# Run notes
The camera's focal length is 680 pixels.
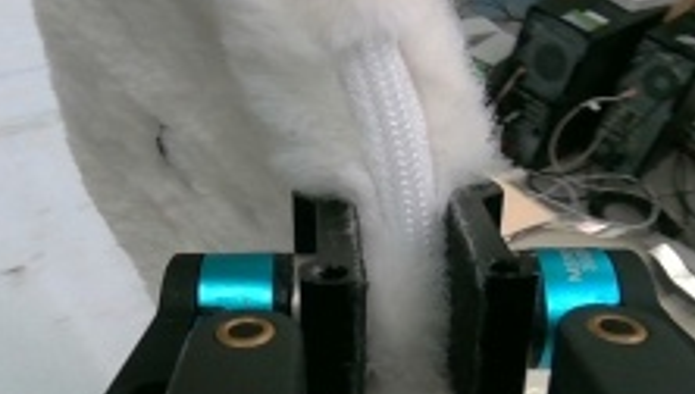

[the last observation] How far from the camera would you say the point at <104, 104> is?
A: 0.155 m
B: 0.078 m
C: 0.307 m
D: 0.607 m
A
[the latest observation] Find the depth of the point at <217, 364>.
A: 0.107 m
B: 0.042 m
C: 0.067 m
C
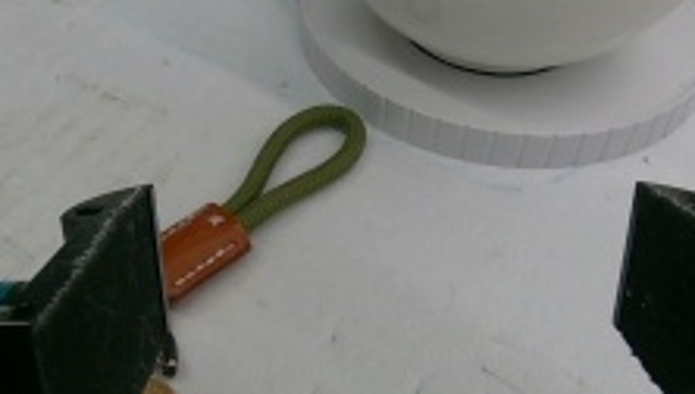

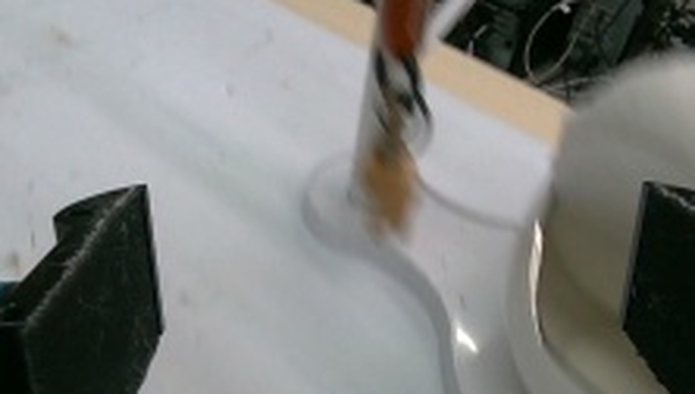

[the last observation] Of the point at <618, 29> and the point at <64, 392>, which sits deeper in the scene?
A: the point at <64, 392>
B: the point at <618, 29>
B
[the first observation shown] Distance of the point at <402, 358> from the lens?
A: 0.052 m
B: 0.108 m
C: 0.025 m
B
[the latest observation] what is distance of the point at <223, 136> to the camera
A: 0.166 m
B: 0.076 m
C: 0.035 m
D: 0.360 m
D
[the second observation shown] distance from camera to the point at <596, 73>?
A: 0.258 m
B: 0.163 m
A
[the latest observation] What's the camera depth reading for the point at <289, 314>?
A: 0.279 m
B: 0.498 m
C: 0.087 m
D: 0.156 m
A
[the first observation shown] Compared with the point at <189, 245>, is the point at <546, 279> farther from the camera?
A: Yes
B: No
B
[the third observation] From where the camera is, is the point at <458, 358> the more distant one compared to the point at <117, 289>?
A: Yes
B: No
A
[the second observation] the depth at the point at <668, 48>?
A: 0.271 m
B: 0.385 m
A
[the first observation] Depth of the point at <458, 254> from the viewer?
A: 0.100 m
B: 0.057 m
A
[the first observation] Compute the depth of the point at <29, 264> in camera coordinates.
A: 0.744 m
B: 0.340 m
B
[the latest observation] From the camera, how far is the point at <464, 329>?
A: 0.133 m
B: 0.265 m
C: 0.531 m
B
